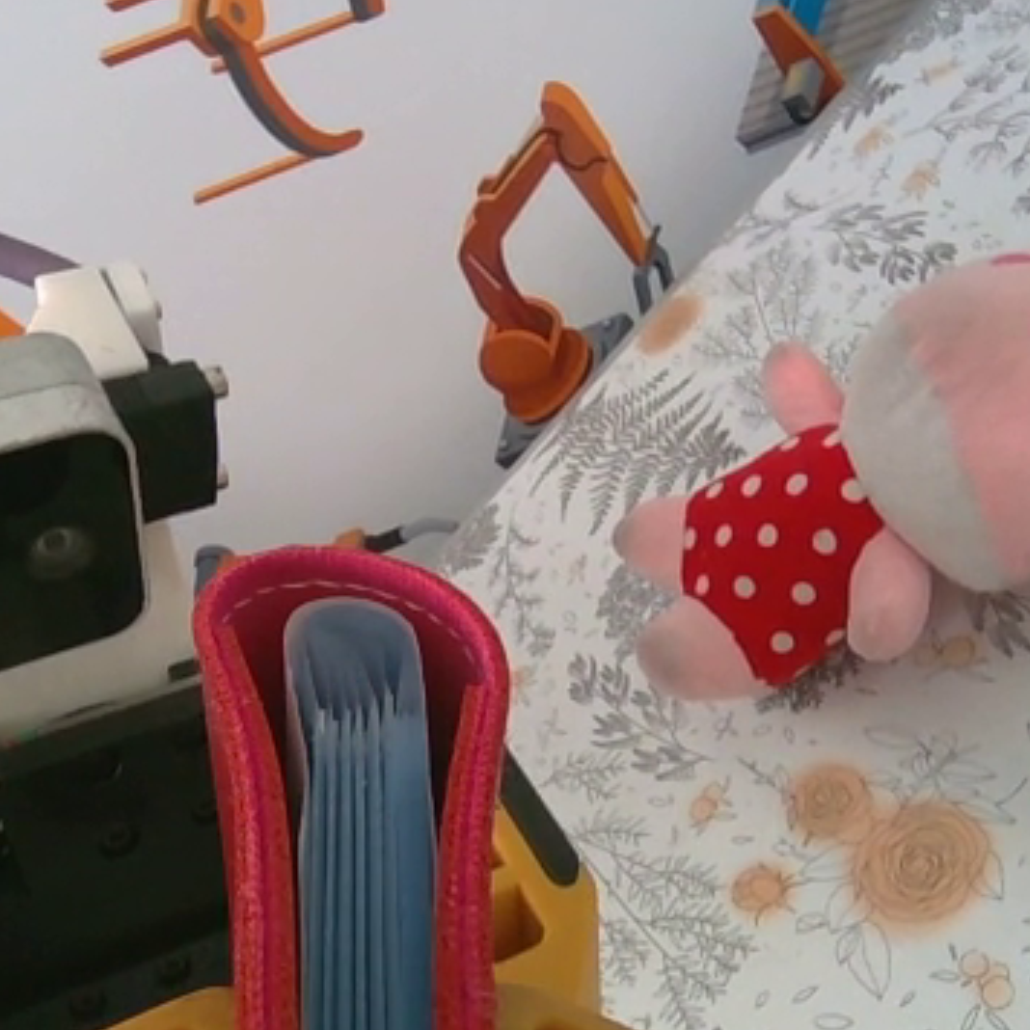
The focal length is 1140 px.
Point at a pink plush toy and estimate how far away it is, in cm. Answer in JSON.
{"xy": [1028, 392], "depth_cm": 33.1}
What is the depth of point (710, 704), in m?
0.46
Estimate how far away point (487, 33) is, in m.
0.64
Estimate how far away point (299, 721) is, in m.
0.09
